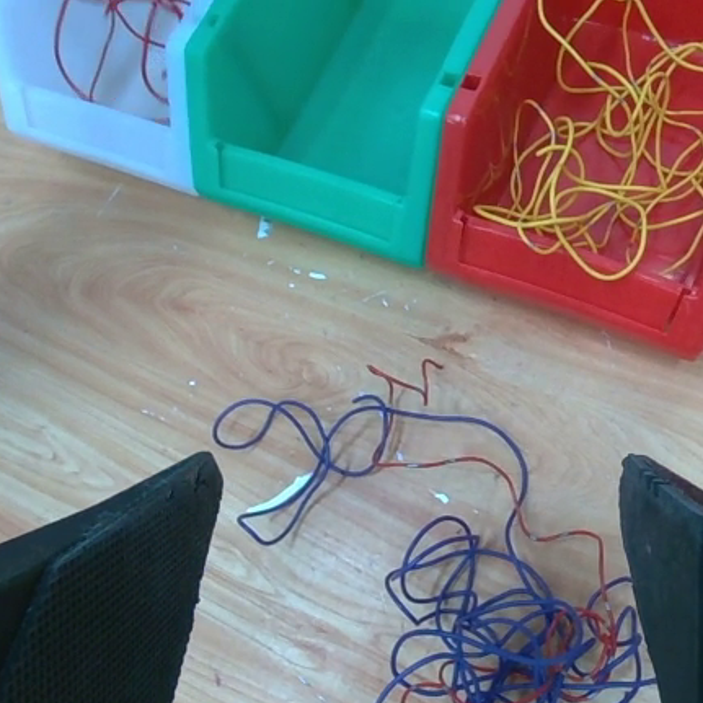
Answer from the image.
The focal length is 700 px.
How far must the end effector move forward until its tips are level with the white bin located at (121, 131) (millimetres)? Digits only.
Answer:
227
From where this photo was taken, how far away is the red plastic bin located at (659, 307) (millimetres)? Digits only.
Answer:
270
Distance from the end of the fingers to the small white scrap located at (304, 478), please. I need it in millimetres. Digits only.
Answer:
175
